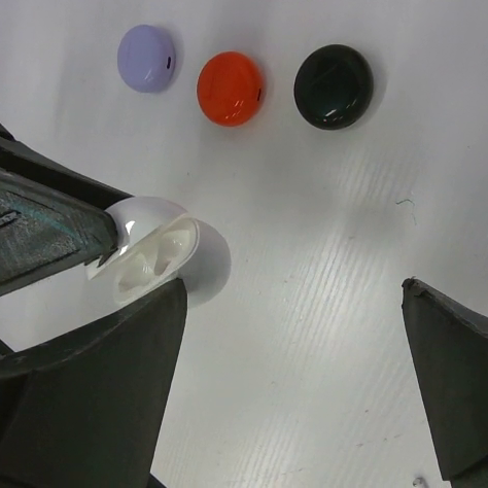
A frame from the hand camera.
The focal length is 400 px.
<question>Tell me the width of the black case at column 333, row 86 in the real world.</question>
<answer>Something like 4.7cm.</answer>
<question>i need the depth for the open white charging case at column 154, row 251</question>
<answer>It's 13.6cm away.</answer>
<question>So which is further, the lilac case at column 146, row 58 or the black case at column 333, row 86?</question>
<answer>I'd go with the lilac case.</answer>
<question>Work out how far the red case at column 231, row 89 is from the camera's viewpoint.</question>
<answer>Approximately 26.5cm.</answer>
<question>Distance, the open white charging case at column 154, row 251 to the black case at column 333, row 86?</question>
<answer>15.2cm</answer>
